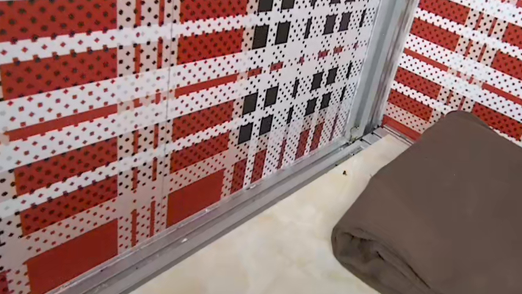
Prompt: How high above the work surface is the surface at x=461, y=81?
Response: Approximately 0.09 meters.

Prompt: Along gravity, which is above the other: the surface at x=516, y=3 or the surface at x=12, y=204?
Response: The surface at x=516, y=3.

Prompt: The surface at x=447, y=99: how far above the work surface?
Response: Approximately 0.06 meters.

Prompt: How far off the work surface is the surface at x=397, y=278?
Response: Approximately 0.02 meters.

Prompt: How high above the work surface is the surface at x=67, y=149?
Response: Approximately 0.07 meters.

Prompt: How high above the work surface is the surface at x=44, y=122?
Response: Approximately 0.10 meters.

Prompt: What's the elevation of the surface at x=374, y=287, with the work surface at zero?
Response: Approximately 0.00 meters.

